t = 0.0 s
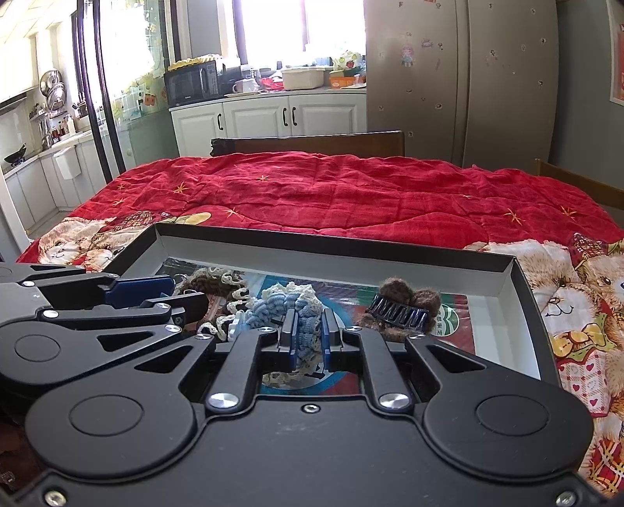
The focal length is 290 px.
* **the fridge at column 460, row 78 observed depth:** 94.4 centimetres
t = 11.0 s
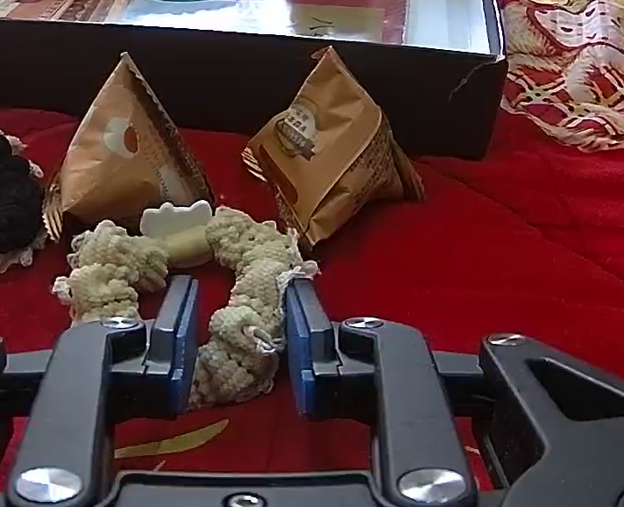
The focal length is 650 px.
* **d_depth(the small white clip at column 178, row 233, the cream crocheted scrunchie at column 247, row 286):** 2.7 centimetres
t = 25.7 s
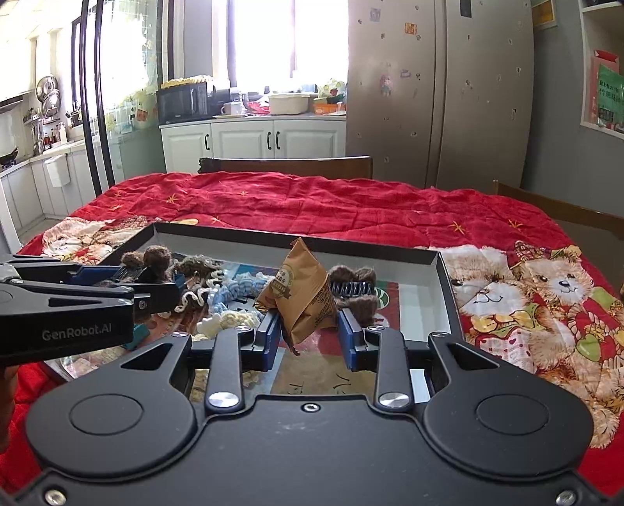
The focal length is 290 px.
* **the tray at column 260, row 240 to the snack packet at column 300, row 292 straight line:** 16.8 centimetres
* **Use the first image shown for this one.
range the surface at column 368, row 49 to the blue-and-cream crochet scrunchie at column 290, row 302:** 121.6 centimetres
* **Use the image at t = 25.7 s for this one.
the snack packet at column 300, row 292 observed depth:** 13.1 centimetres
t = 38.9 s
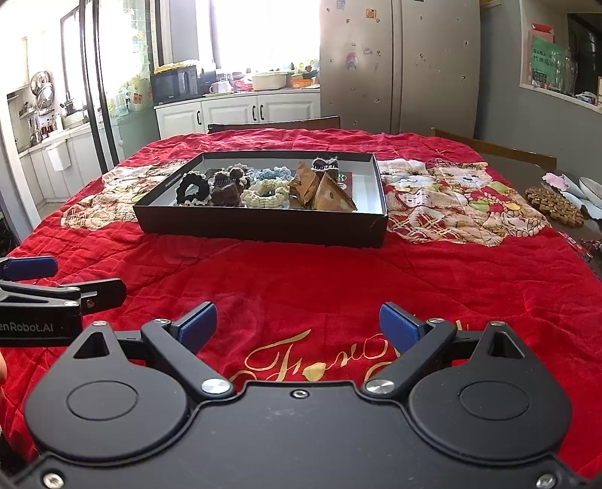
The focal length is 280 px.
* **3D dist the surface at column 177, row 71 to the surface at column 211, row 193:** 199.2 centimetres
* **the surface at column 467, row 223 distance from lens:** 33.0 centimetres
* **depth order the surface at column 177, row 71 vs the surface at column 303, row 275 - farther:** The surface at column 177, row 71
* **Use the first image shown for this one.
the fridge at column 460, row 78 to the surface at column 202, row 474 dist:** 133.3 centimetres
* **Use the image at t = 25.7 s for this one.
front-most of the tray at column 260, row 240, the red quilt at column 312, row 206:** The tray
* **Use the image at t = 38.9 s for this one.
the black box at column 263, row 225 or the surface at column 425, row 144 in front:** The black box at column 263, row 225
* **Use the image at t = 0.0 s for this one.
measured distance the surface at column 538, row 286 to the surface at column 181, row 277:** 31.5 centimetres
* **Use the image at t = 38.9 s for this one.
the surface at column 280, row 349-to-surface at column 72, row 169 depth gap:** 195.4 centimetres
